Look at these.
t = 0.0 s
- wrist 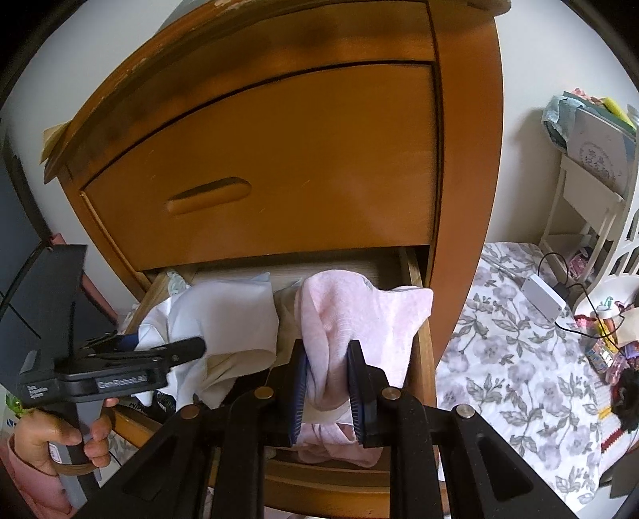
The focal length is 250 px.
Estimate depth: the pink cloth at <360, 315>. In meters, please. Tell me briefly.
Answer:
Approximately 0.142 metres.
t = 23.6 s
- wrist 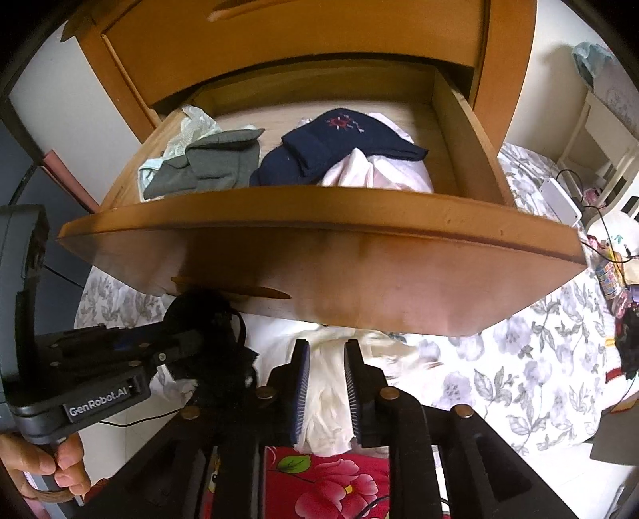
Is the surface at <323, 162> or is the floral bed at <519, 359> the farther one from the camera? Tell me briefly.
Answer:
The floral bed at <519, 359> is further away.
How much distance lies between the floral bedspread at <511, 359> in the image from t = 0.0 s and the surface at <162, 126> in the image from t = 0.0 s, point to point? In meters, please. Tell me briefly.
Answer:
Estimated: 0.584 metres.
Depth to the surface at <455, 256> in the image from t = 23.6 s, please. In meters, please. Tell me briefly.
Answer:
The camera is 0.076 metres from the surface at <455, 256> in the image from t = 23.6 s.
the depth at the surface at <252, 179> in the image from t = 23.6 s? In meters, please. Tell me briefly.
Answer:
It's roughly 0.209 metres from the lens.
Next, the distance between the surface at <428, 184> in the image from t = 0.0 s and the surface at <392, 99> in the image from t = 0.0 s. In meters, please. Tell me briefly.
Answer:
About 0.067 metres.
